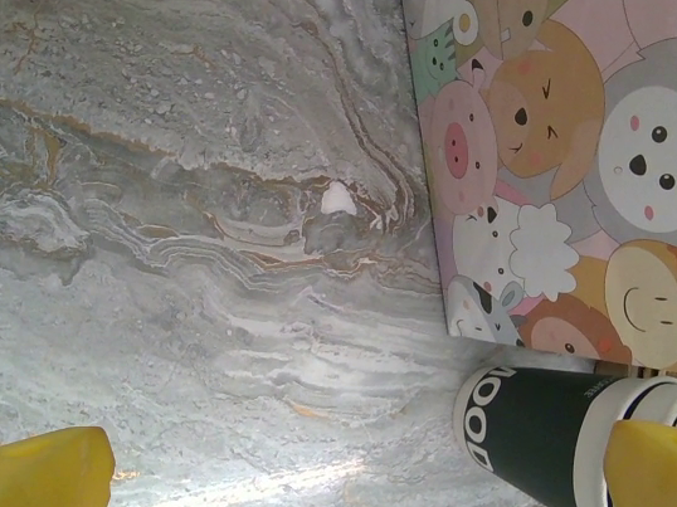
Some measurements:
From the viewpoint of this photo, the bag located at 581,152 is 7.6 in away.
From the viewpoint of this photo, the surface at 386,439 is 11.0 in away.
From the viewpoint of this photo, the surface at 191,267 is 9.0 in away.
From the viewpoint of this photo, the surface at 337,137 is 10.5 in away.
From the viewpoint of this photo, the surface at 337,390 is 10.4 in away.
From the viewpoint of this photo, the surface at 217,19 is 9.4 in away.
